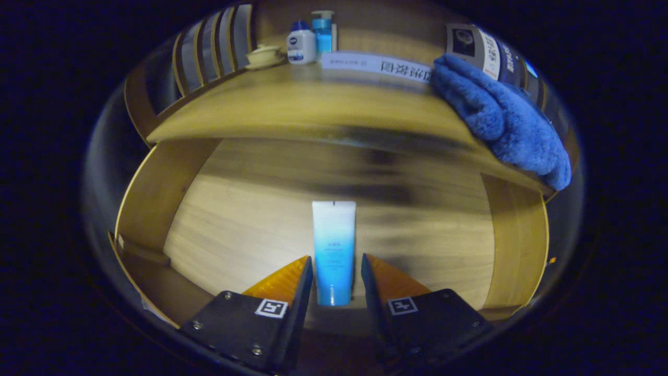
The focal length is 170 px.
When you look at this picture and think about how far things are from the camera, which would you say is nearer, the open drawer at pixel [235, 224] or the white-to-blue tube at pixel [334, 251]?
white-to-blue tube
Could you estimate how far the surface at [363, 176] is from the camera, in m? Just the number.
0.20
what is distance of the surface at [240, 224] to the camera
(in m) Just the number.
0.16
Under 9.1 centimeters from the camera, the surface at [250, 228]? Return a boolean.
False
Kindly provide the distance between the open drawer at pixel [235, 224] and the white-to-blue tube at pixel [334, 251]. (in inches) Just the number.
5
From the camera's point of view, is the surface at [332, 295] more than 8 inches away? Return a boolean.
False
